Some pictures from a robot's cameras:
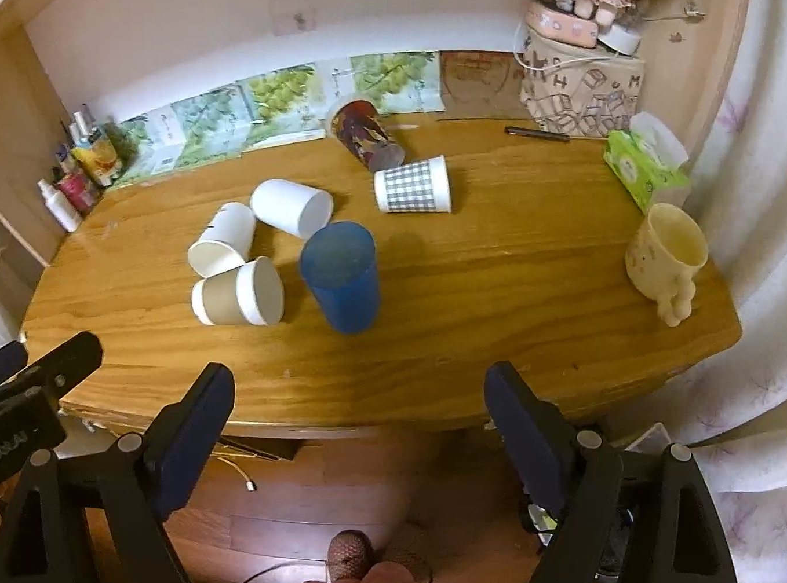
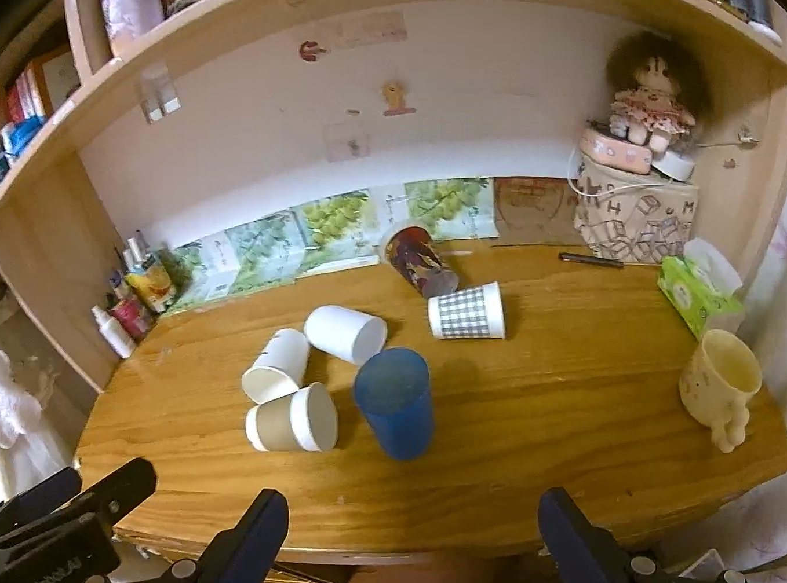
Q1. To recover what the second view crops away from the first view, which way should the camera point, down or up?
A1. Down

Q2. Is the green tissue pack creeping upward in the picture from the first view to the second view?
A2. No

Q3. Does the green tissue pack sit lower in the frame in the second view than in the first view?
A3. Yes

